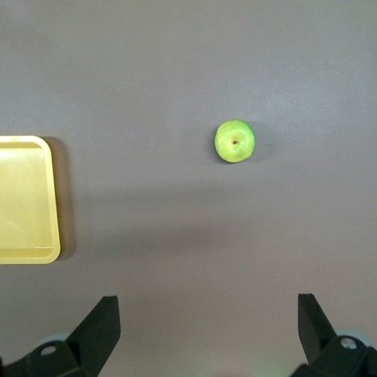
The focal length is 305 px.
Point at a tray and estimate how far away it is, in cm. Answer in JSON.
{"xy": [15, 197], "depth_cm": 63.1}
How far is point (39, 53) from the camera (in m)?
0.59
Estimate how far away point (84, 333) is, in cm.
11.5
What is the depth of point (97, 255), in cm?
65.3
